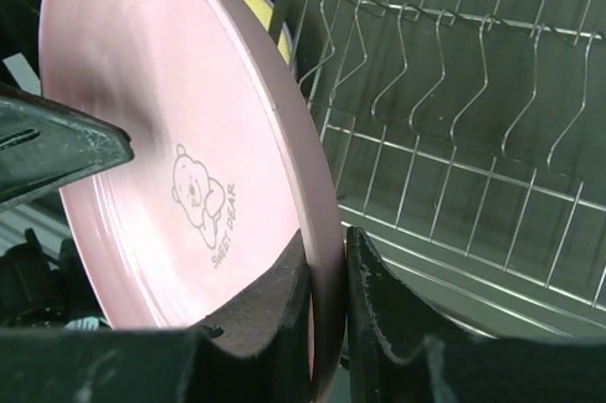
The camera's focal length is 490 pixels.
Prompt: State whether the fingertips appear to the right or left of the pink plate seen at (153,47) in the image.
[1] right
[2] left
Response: [1] right

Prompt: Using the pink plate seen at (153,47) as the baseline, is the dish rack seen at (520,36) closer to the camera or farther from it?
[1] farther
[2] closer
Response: [1] farther

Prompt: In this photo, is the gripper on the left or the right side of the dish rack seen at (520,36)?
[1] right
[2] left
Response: [2] left

